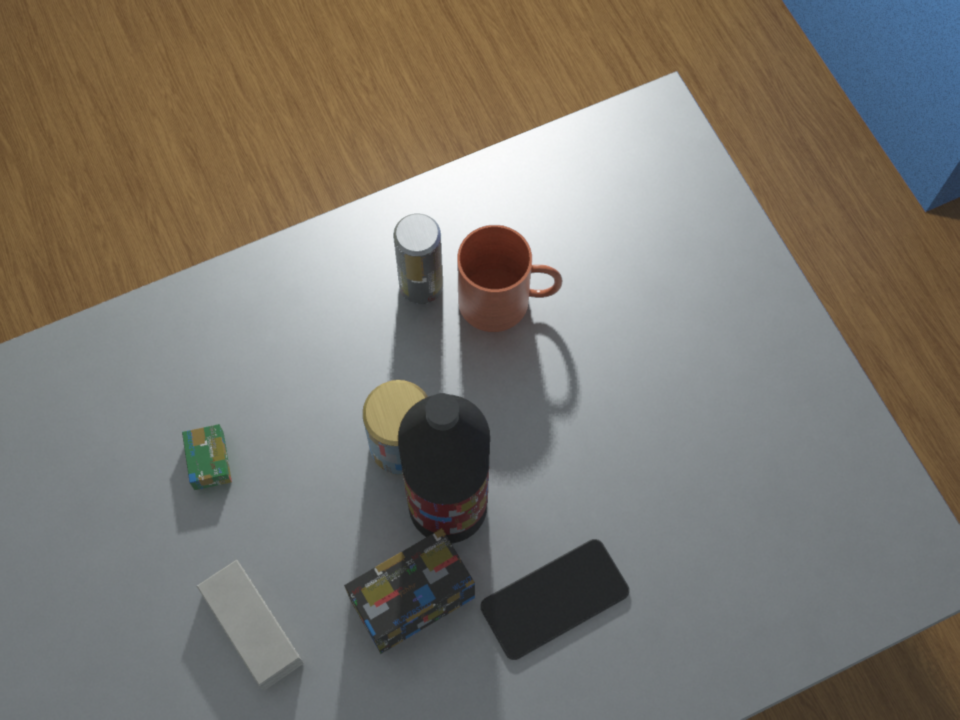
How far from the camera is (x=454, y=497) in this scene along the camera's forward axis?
1.272 meters

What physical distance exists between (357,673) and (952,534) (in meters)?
0.669

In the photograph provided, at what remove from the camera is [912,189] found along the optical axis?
2.334 metres

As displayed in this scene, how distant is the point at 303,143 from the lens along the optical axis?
2374mm

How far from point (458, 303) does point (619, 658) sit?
0.448 m

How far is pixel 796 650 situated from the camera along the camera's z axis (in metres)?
1.393

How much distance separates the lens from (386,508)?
144.9 centimetres

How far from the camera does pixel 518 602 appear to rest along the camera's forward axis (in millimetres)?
1402

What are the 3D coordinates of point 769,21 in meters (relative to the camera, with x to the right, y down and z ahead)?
(0.551, -0.644, 2.482)

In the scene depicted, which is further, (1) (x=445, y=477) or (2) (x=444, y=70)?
(2) (x=444, y=70)

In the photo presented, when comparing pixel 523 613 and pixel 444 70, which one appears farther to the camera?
pixel 444 70

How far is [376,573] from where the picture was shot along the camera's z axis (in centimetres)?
134.3

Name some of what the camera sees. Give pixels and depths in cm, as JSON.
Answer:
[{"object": "mug", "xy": [498, 268], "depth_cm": 155.6}, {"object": "phone", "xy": [554, 599], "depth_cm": 140.4}]

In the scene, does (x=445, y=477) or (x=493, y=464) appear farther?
(x=493, y=464)

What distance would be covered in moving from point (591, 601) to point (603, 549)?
0.059 metres

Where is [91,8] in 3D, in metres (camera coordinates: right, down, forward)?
(-0.740, -0.669, 2.484)

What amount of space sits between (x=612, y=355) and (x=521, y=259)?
6.10 inches

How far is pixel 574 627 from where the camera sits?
1398 mm
